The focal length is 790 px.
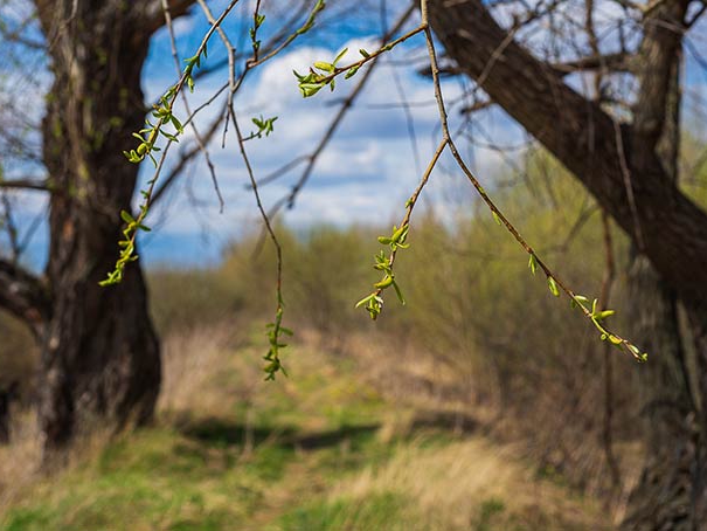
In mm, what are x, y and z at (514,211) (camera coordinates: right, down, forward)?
(1710, -576, 8346)

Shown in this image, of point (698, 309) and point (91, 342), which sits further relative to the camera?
point (91, 342)

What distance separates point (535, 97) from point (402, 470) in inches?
137

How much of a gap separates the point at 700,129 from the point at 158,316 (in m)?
10.4

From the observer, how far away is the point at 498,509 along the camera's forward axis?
5.50 meters

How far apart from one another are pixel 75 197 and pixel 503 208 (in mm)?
4359

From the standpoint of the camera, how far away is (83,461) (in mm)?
6226

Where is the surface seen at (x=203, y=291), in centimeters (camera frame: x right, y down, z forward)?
(-333, 59, 1761)

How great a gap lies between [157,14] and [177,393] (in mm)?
4106

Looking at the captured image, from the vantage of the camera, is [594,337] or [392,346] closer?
[594,337]

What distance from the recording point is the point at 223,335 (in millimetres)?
14891

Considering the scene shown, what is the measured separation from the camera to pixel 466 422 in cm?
829

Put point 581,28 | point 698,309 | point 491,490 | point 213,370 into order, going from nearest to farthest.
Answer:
point 581,28, point 698,309, point 491,490, point 213,370

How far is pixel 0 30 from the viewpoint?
541 cm

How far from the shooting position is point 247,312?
62.6ft

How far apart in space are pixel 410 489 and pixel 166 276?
12955 millimetres

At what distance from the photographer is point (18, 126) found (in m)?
5.77

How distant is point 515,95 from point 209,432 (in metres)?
5.58

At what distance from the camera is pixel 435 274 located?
375 inches

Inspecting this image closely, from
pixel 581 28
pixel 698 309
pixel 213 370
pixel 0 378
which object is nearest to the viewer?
pixel 581 28

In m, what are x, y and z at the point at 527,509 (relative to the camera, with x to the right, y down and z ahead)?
(1.25, 1.75, 5.65)

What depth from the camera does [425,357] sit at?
1140 centimetres

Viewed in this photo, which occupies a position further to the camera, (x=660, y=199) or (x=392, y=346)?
(x=392, y=346)
